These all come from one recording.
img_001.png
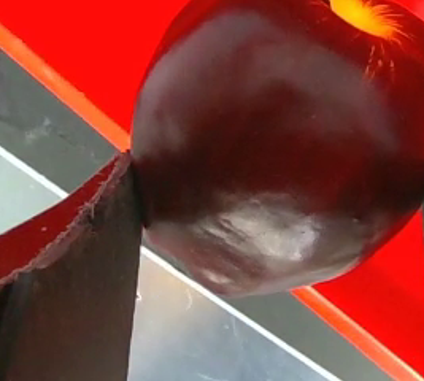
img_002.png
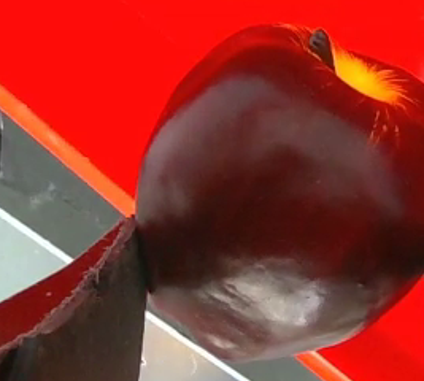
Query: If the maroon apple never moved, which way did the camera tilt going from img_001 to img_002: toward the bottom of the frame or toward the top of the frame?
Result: Toward the top of the frame.
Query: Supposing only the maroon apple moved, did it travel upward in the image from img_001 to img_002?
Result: No.
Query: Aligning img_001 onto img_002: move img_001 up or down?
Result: Down.
